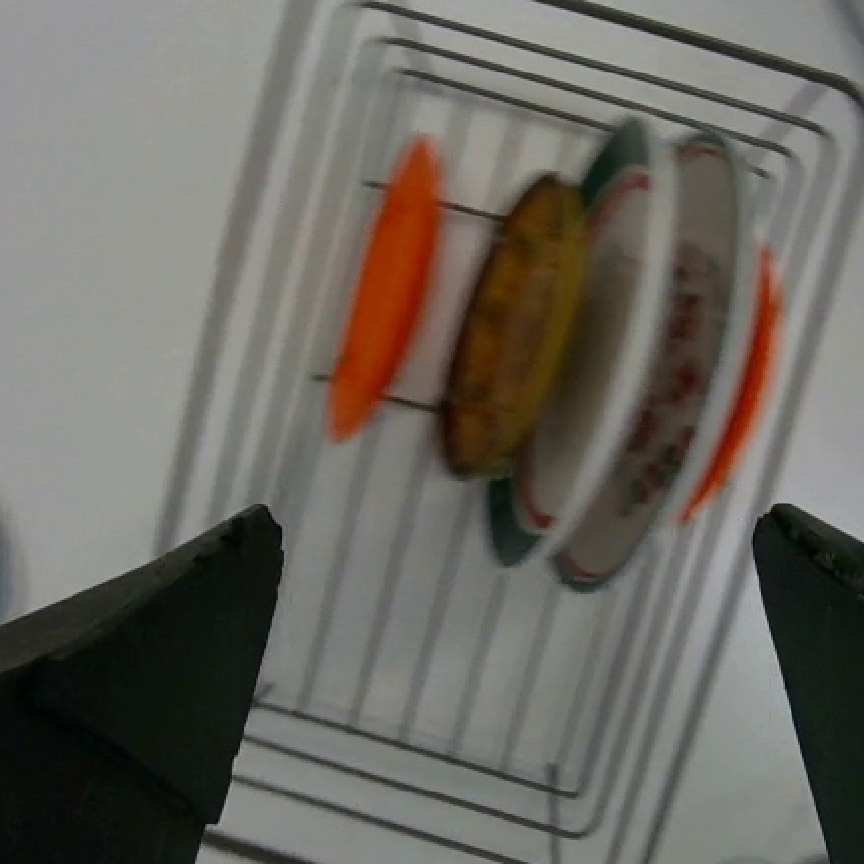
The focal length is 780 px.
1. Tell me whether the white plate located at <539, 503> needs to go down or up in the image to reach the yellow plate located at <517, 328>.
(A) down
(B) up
(B) up
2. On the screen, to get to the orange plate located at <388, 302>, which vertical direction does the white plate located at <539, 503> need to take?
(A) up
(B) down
(A) up
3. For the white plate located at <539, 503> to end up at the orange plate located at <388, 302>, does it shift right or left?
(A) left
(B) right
(A) left
